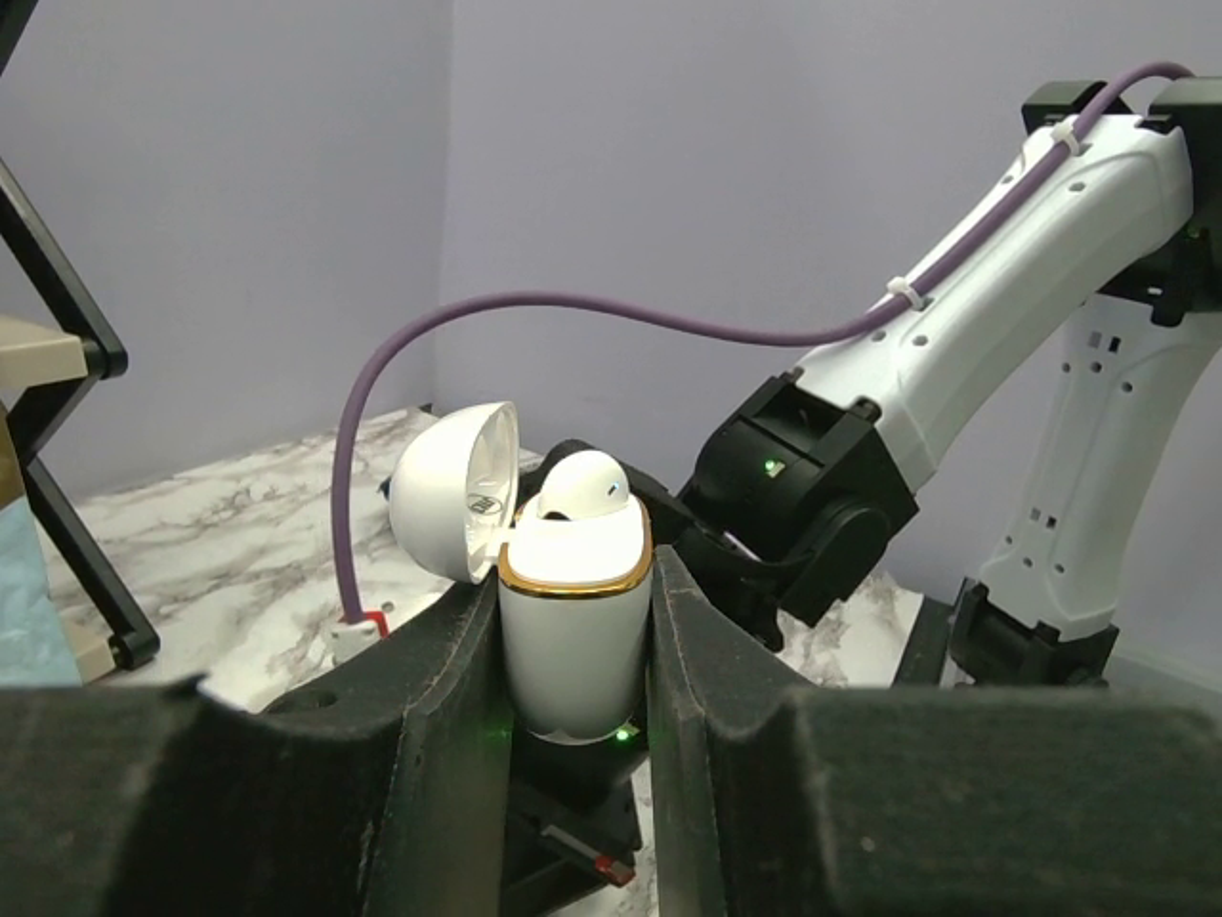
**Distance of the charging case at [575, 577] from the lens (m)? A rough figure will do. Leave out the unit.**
0.11

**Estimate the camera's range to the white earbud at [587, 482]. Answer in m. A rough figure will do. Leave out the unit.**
0.13

